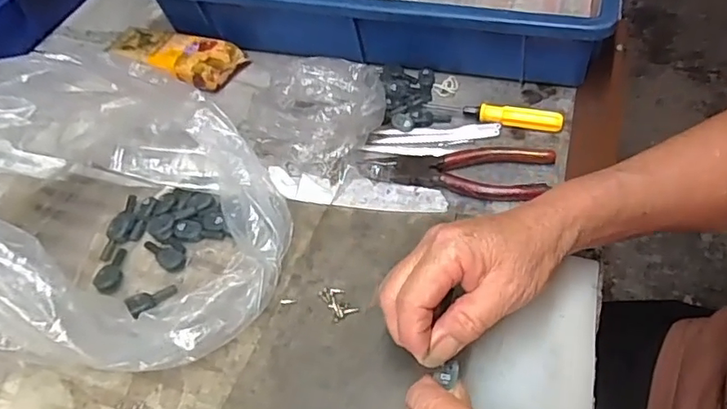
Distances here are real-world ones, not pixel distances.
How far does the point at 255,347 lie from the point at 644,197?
0.26m

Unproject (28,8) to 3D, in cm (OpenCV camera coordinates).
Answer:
(-30.2, -18.2, 57.6)

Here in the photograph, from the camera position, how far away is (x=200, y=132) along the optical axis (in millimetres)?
414

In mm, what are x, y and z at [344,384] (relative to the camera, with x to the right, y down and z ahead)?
(-9, 110, 345)

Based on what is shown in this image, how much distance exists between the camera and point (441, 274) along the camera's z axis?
0.28 meters

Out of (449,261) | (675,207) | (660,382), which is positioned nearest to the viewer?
(449,261)

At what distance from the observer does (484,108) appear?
0.45 m

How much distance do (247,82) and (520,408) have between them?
0.38 meters

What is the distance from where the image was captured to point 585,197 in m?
0.31

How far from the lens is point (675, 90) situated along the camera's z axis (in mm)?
1239

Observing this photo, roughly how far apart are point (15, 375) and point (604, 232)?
1.225 ft

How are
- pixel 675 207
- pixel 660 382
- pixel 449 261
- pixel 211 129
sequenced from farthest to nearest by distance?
pixel 211 129 > pixel 660 382 > pixel 675 207 > pixel 449 261

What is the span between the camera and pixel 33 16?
584 millimetres

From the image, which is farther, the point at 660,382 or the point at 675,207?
the point at 660,382

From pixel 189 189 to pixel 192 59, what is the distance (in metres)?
0.14

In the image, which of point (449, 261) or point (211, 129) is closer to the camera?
point (449, 261)

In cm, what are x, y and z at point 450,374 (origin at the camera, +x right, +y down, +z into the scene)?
(4.8, 9.1, 29.5)

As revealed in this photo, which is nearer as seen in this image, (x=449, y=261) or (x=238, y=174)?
(x=449, y=261)

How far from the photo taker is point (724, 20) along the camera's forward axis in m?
1.33

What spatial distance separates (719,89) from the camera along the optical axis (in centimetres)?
120.5

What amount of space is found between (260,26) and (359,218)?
8.67 inches

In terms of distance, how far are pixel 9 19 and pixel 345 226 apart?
15.43 inches

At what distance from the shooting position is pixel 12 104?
0.36 metres
